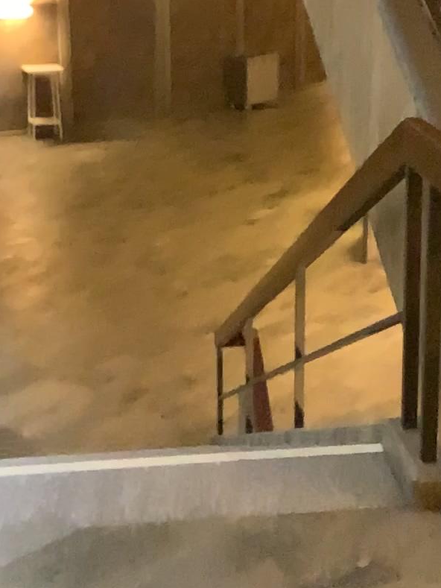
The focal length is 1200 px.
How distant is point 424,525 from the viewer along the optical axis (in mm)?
2900

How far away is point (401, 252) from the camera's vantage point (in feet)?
12.4

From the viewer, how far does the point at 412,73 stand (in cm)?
388

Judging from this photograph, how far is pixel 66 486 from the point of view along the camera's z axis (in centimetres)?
311

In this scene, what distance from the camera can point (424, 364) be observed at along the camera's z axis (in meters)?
3.23

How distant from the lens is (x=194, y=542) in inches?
113
